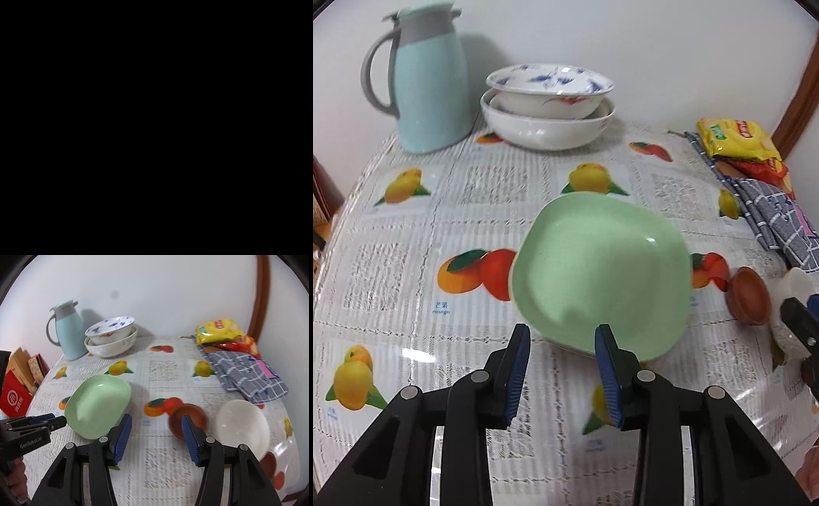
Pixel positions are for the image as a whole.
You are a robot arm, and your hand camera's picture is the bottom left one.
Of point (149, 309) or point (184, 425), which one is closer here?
point (184, 425)

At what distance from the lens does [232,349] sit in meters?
0.368

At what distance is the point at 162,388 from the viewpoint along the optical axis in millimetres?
282

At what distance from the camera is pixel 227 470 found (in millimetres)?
146

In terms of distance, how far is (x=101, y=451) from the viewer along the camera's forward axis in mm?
60

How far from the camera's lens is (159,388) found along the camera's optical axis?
28.3 cm

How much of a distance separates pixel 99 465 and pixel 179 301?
0.532 m

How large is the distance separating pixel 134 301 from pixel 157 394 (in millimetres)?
386

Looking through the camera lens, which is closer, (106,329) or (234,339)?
(234,339)

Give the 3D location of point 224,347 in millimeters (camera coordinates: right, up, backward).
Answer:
(257, 149, -384)

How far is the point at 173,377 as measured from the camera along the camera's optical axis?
0.306 metres

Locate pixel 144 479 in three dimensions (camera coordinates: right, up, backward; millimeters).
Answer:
(-21, -152, -151)

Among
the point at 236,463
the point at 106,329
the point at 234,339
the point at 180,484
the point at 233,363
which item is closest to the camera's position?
the point at 236,463

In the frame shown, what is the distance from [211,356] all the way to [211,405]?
161 millimetres

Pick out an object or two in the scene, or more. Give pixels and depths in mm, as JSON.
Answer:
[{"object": "small brown ceramic bowl", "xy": [198, 416], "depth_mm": 207}]

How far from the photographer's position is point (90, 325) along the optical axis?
425 millimetres

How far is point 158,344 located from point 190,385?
22.3 cm

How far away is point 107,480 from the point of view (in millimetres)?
42
